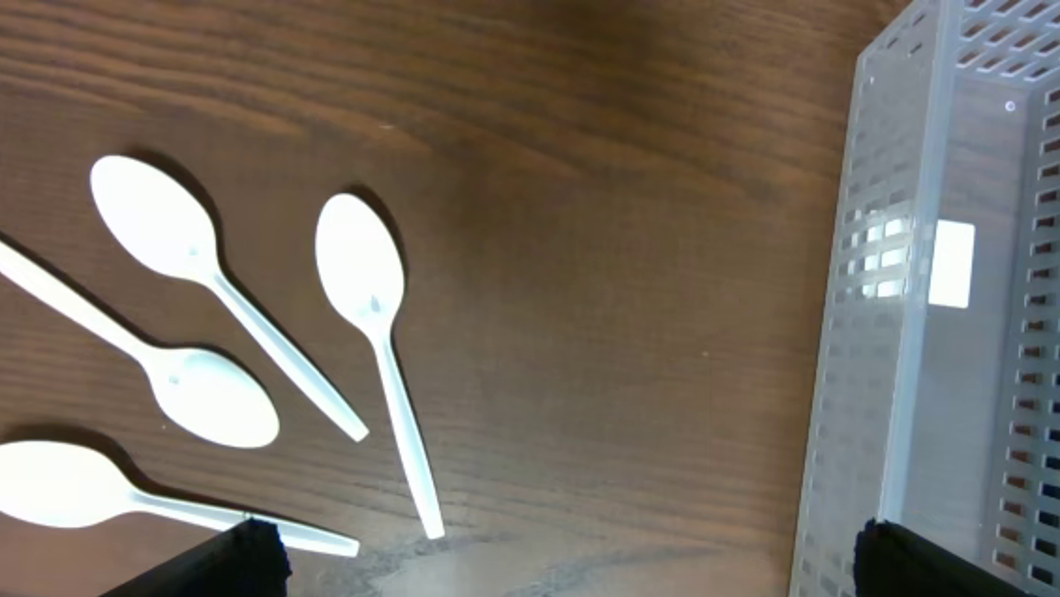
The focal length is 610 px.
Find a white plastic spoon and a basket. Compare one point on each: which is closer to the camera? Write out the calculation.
White plastic spoon: at (156, 218), depth ≈ 28.0 cm
Basket: at (985, 432), depth ≈ 32.6 cm
Compare the depths: 28.0 < 32.6
Closer: white plastic spoon
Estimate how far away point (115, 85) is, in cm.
28.3
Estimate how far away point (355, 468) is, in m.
0.294
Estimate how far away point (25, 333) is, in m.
0.278
